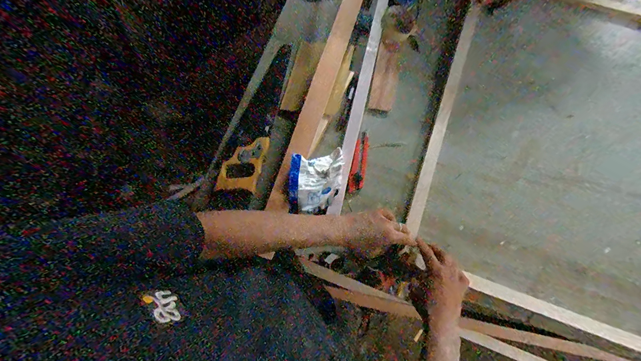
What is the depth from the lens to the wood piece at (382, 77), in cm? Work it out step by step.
Opposite edges: (391, 49), (379, 112)
True span across the line of sight: about 16.0 cm
Span in pixels = sqrt((391 - 379)^2 + (112 - 49)^2) = 64 px
Focal length: about 280 px
Distance from the camera = focal length * true span / span in pixels = 280 * 16.0 / 64 = 70.0 cm
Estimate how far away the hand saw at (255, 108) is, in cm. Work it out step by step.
Opposite edges: (282, 46), (241, 190)
True span across the line of sight: about 35.2 cm
Span in pixels = sqrt((282 - 241)^2 + (190 - 46)^2) = 150 px
Distance from the camera = focal length * true span / span in pixels = 280 * 35.2 / 150 = 65.7 cm
